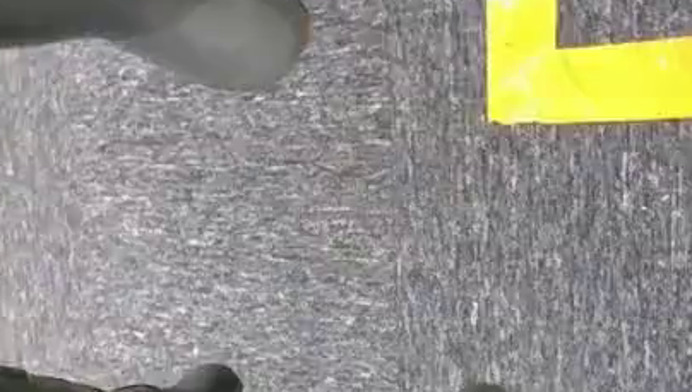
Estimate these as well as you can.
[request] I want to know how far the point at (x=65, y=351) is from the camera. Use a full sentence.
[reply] The z-distance from the camera to the point at (x=65, y=351) is 102.3 centimeters.
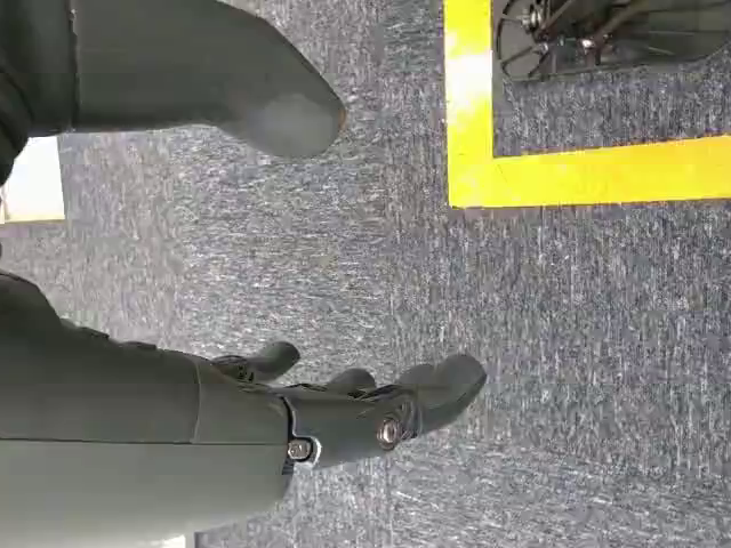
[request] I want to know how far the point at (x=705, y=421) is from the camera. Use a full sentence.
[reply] The z-distance from the camera to the point at (x=705, y=421) is 53.3 centimeters.
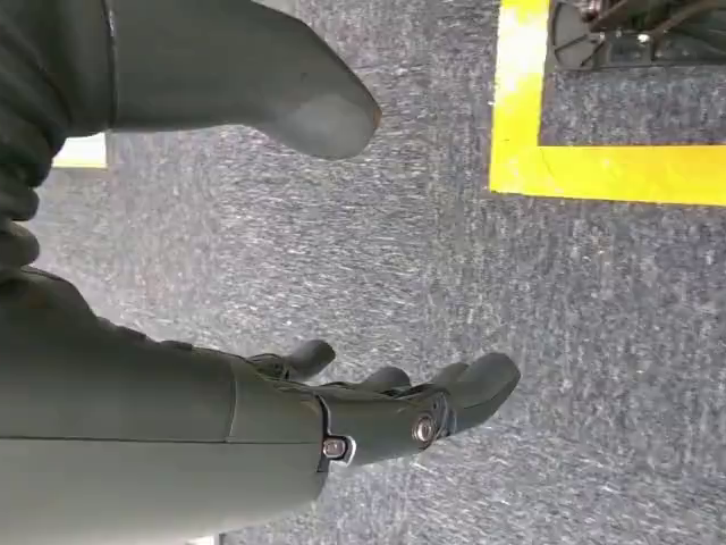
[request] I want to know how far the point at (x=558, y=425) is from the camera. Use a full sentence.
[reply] The z-distance from the camera to the point at (x=558, y=425) is 62.7 centimeters.
